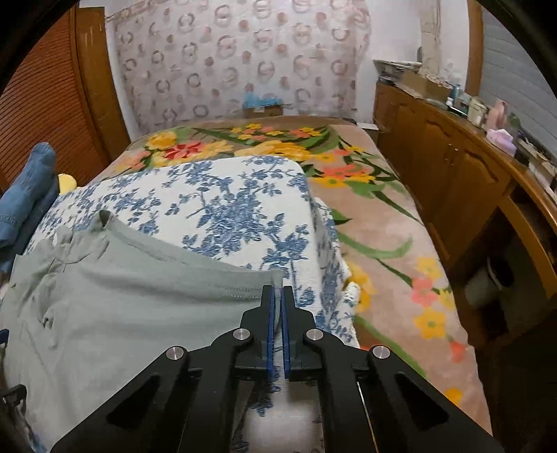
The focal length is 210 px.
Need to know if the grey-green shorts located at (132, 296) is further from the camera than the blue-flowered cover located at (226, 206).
No.

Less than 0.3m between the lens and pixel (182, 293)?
Yes.

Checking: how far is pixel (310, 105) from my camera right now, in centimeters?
156.7cm.

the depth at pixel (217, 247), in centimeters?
16.6cm.

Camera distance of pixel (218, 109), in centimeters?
159.0cm.

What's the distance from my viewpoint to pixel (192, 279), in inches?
5.7in.

